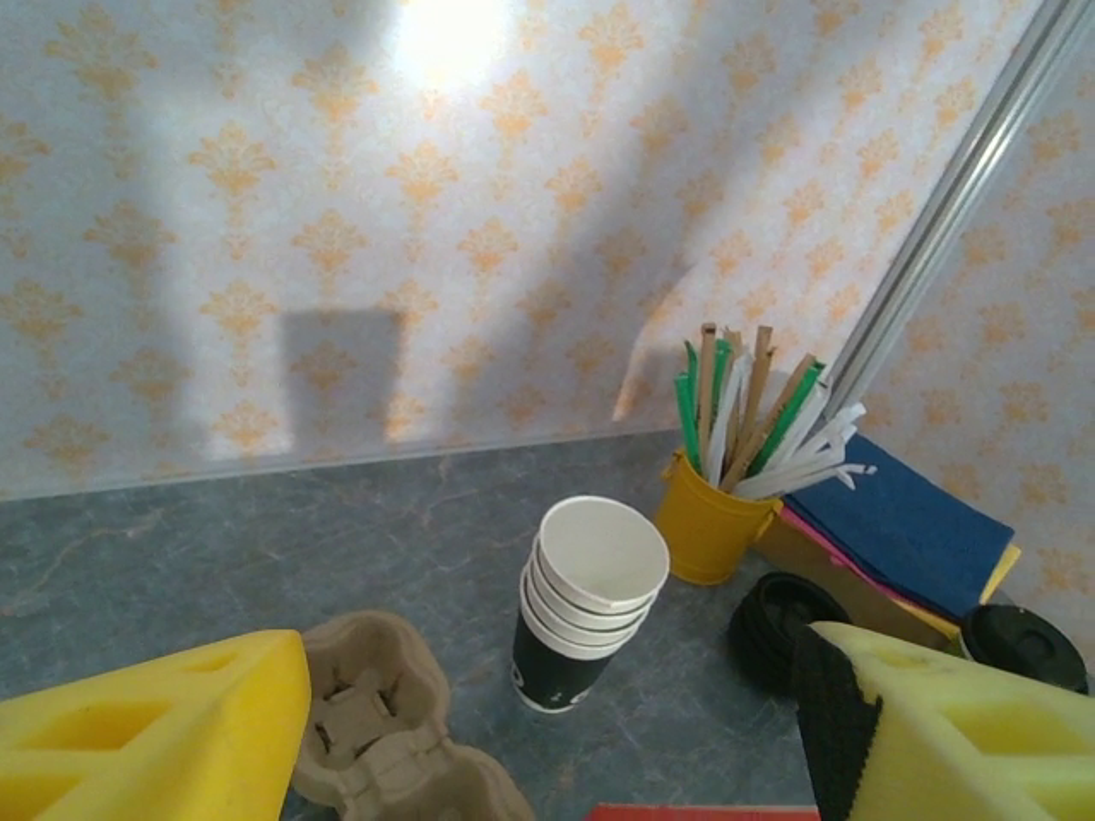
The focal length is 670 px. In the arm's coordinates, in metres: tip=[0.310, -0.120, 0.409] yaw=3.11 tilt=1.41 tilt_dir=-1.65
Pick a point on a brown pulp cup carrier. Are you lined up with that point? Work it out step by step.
Brown pulp cup carrier: pixel (382, 760)
Going straight down, the gripper lands: below the image
Offset right in the image ~ -0.020 m
Offset up in the image ~ 0.143 m
Image right, in the arm's axes = (cos(yaw), sin(yaw)) = (cos(3.11), sin(3.11)) = (-1.000, 0.032)
Image up, in the arm's axes = (-sin(yaw), cos(yaw)) = (-0.032, -1.000)
Move = offset right * image right + offset up * image up = -0.020 * (-1.000, 0.032) + 0.143 * (-0.032, -1.000) = (0.015, -0.144) m
New position = tip + move = (0.310, -0.120) + (0.015, -0.144) = (0.325, -0.264) m
Distance to move = sqrt(0.015**2 + (-0.144)**2) = 0.145 m
Lined up (within 0.02 m)? 0.145 >= 0.02, so no
